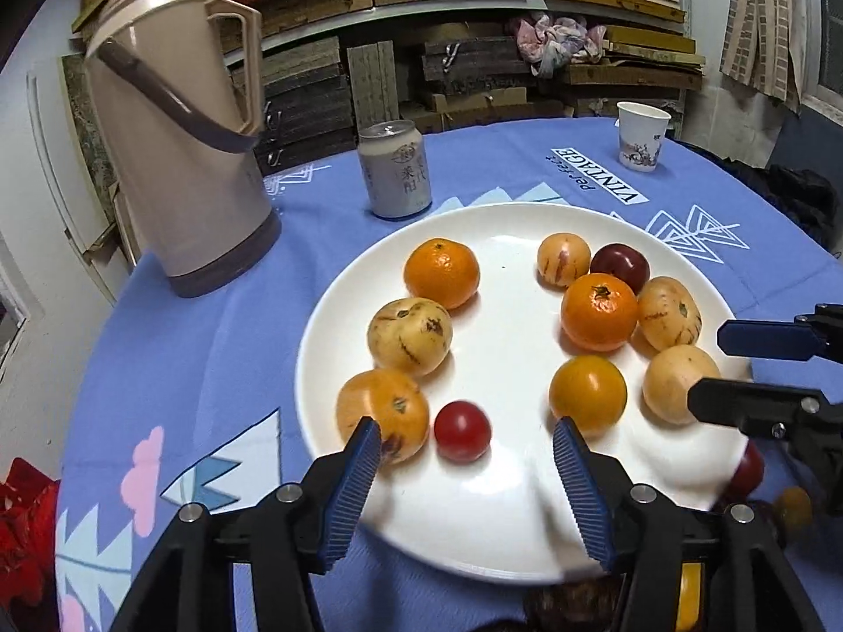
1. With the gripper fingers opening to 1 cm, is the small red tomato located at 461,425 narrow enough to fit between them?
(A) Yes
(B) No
B
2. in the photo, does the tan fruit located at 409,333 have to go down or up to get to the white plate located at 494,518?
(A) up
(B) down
B
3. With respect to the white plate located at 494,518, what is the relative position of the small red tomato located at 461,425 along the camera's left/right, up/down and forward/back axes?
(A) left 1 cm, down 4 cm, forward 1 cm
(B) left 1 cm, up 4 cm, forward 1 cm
B
